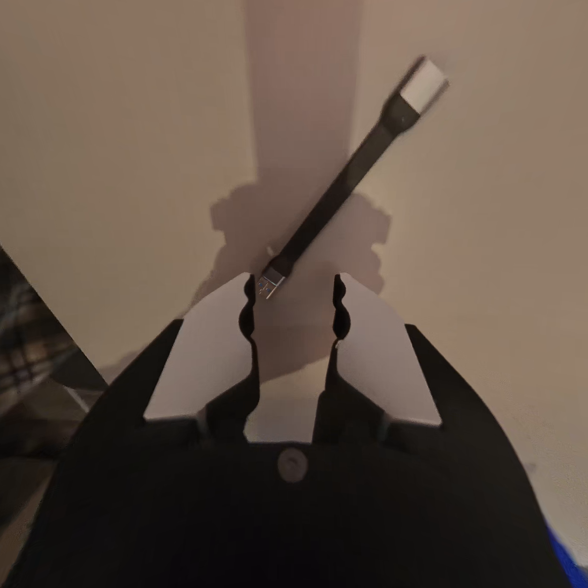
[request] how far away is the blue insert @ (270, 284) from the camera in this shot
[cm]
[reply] Roughly 16.8 cm.
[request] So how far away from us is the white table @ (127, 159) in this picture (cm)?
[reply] 14.0 cm or so.
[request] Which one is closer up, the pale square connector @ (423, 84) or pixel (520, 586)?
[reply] Should be pixel (520, 586).
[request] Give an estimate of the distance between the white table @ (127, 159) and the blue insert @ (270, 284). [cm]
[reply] I get 10.8 cm.
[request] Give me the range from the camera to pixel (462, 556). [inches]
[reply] 1.5 in or so.
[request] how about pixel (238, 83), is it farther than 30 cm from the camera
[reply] No
